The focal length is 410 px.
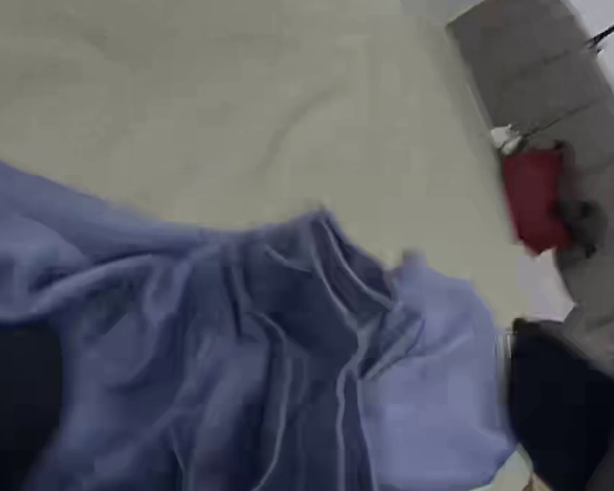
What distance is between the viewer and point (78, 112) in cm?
12.5

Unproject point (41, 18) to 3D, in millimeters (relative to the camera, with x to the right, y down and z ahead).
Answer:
(-103, -80, 116)

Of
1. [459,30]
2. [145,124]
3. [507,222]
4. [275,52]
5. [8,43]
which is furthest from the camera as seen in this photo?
[459,30]

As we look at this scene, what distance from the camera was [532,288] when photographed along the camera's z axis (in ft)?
2.29

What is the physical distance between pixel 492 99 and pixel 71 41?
106.4 centimetres

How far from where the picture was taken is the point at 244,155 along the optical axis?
194 mm

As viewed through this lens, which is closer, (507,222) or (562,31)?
(507,222)

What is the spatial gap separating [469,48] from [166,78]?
1122 mm

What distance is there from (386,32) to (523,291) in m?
0.49

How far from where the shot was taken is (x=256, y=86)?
0.22 metres

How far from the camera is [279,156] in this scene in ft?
0.71

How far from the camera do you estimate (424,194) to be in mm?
391

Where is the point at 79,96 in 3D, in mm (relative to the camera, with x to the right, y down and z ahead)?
(-84, -50, 126)

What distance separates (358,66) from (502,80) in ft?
2.62

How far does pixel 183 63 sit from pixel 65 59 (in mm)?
64

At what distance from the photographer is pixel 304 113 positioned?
25.4 cm

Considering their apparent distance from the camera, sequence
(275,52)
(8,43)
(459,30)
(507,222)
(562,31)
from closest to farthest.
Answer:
(8,43) < (275,52) < (507,222) < (562,31) < (459,30)

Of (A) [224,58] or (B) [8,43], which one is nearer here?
(B) [8,43]

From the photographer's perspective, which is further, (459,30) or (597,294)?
(459,30)

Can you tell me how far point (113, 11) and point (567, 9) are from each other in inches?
45.88

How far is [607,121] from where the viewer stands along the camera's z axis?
0.76 m

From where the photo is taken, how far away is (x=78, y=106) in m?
0.13

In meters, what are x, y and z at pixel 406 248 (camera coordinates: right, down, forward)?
(0.077, 0.004, 0.317)
